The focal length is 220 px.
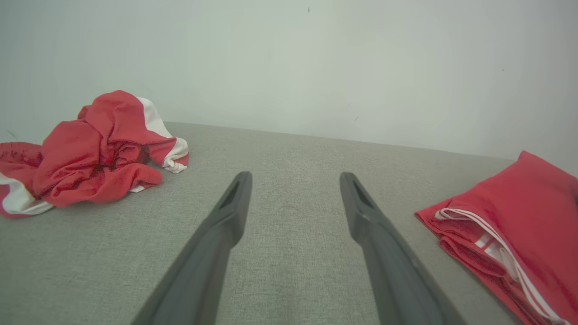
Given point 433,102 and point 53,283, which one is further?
point 433,102

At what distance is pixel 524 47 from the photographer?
0.551 metres

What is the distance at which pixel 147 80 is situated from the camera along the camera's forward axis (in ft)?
1.845

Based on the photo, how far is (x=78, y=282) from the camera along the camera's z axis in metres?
0.167

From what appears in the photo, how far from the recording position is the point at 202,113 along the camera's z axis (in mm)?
612

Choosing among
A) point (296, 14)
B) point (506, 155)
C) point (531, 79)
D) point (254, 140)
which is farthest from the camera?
point (506, 155)

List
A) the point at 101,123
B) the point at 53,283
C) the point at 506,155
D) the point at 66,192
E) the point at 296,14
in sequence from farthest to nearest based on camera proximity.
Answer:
the point at 506,155, the point at 296,14, the point at 101,123, the point at 66,192, the point at 53,283

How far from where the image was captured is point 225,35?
519mm

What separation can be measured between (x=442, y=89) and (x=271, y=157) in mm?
561

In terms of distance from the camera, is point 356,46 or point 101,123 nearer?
point 101,123

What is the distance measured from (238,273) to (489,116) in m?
0.839

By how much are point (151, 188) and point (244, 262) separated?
153mm

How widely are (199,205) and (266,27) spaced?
1.542 feet

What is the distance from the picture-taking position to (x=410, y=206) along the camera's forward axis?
0.927 ft

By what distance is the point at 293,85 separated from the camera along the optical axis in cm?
58.3

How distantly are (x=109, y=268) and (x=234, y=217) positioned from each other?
179mm

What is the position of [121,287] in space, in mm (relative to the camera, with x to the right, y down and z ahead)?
(-137, 94, 169)

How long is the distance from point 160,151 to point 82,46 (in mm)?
505

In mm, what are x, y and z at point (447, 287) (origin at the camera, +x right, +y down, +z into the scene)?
(147, 110, 198)

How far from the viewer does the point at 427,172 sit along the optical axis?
0.369 metres

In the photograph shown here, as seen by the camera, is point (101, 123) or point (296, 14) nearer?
point (101, 123)

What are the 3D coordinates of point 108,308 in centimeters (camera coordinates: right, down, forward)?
(-13.8, 10.4, 15.6)

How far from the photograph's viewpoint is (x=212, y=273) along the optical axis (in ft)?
0.210
